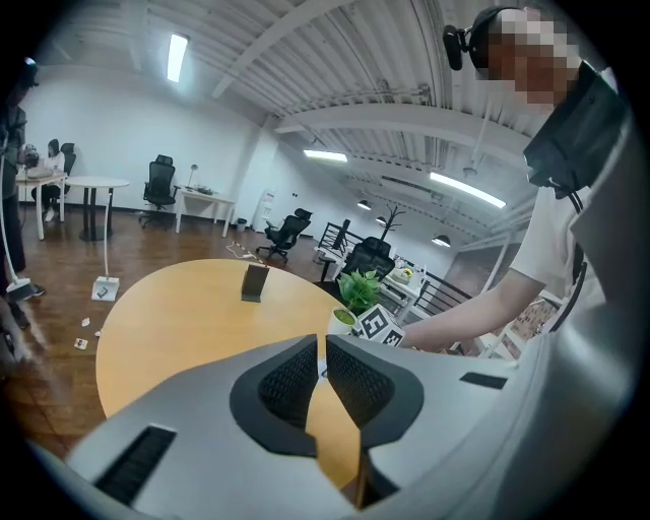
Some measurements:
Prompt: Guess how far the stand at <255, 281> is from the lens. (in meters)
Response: about 0.593 meters

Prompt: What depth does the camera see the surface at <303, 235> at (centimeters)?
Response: about 571.6 centimeters

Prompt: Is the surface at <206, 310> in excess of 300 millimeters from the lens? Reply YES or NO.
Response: YES

